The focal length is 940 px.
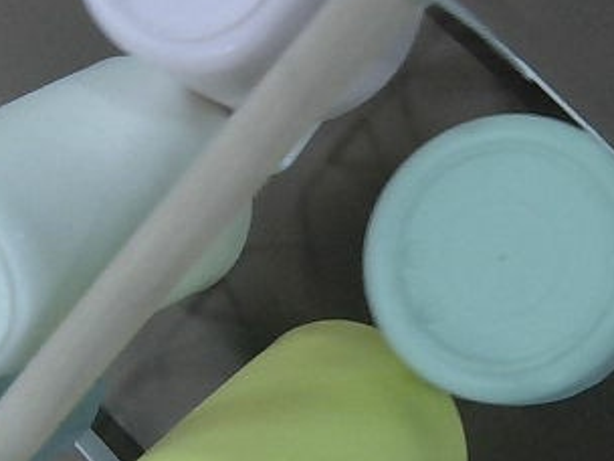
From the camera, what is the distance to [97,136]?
9.35 inches

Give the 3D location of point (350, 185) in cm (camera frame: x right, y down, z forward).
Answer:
(1.7, -1.7, 35.7)

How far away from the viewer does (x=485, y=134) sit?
18.6cm

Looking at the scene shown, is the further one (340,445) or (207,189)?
(340,445)

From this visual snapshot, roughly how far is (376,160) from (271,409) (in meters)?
0.151

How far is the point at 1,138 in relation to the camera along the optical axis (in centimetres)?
22.7

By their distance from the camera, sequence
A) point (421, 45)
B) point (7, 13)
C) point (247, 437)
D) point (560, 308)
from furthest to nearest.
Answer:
point (7, 13) > point (421, 45) > point (247, 437) > point (560, 308)

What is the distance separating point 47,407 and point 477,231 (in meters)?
0.094

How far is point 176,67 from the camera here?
0.217m

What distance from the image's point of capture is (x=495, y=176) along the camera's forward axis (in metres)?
0.185

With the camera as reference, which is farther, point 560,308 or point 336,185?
point 336,185

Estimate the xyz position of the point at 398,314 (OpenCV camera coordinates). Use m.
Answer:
(0.019, 0.017, 0.191)

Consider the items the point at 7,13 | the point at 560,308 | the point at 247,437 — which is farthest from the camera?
the point at 7,13

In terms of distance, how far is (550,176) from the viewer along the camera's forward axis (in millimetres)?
181

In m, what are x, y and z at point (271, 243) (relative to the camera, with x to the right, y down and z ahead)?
(-0.014, 0.005, 0.369)

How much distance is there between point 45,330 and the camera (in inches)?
8.57

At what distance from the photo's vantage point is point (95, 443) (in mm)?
397

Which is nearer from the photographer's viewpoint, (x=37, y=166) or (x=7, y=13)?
(x=37, y=166)

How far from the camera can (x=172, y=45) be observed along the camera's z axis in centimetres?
21.3

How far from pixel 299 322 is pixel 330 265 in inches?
1.02

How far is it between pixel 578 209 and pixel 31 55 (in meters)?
0.283

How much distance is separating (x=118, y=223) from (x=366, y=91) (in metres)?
0.080

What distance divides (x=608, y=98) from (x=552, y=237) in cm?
16.1
